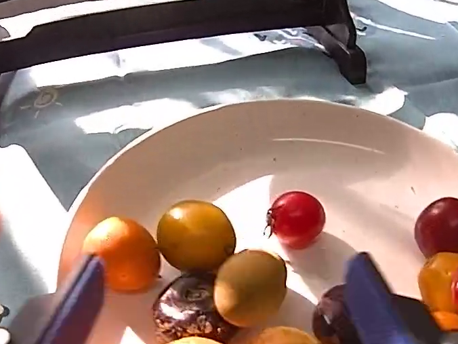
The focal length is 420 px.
Prompt: If the dark wrinkled fruit at column 334, row 328 tows the small brown-green round fruit at column 251, row 279 behind it, which way is the pair heading in the image, left or right?
Response: Right

Prompt: Two claims: the small brown-green round fruit at column 251, row 279 is to the left of the dark wrinkled fruit at column 334, row 328, or the small brown-green round fruit at column 251, row 279 is to the right of the dark wrinkled fruit at column 334, row 328, from the camera's view. Which direction appears in the true claim: left or right?
Response: Left

Prompt: Is the white oval plate at column 372, row 169 closest to the right or left edge of the photo?
Response: Right

